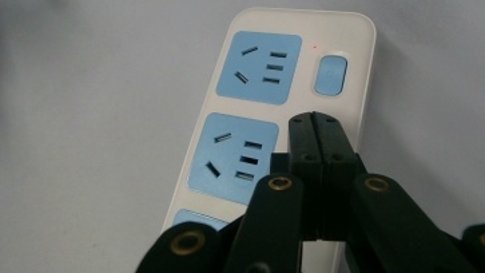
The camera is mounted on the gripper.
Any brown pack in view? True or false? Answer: False
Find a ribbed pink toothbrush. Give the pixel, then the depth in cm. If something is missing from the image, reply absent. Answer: absent
